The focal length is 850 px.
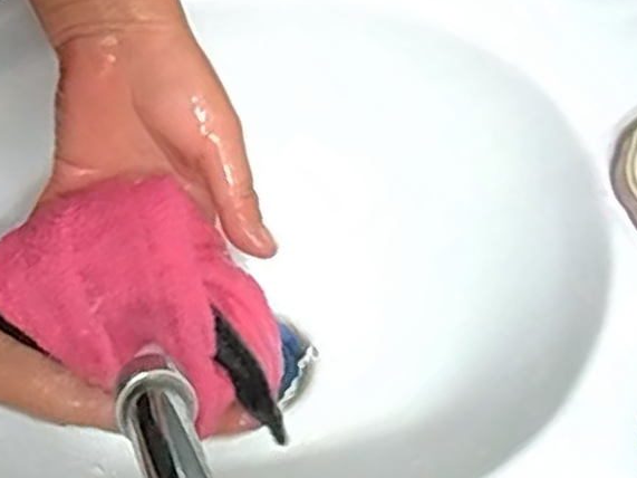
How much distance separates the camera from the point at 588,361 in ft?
1.53

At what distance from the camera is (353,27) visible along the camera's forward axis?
0.50 metres

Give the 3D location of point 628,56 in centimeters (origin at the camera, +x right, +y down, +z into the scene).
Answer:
(17.0, -10.2, 48.2)

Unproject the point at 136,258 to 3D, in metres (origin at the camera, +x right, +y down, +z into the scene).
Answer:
(-0.073, 0.007, 0.334)

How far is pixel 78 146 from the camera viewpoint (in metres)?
0.37

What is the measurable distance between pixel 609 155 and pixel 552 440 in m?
0.15

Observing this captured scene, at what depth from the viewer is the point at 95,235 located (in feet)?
1.10

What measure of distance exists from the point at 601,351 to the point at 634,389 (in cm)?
2.4

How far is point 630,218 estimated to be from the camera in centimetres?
47.2

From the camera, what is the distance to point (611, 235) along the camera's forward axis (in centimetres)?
47.1

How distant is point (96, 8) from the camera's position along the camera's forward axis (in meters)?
0.35

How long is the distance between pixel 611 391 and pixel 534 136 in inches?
5.50

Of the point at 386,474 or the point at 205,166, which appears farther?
the point at 386,474

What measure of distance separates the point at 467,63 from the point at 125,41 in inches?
8.44

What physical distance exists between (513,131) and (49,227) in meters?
0.27

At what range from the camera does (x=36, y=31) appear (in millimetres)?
478

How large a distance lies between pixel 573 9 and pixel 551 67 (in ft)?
0.12

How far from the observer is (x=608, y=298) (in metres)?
0.47

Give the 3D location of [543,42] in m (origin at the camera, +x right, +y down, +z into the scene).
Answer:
(0.124, -0.110, 0.481)
